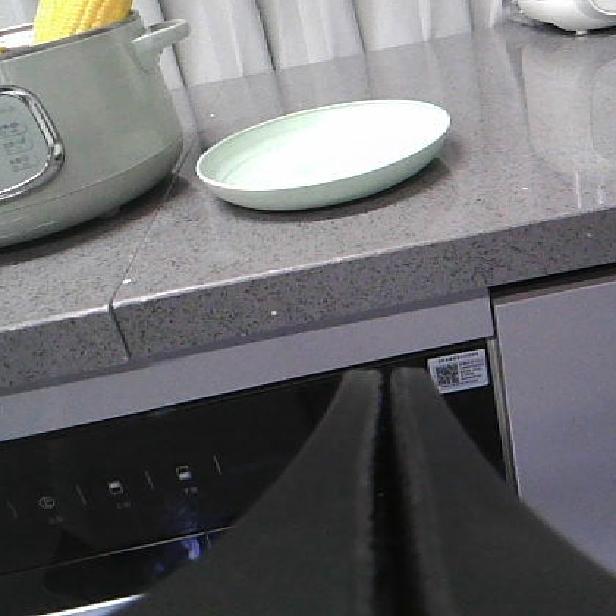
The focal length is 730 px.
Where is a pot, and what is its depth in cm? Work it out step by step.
Location: (43, 135)
Edges: (41, 44), (64, 227)
Apparent size = √((64 - 41)² + (227 - 44)²) = 184 px
Real size ≈ 12.8 cm
Distance = focal length · real size / apparent size = 730 · 12.8 / 184 = 50.8 cm
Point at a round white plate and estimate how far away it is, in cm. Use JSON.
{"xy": [330, 154], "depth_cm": 60.3}
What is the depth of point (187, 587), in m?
0.06
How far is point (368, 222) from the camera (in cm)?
48.1
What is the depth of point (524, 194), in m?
0.48
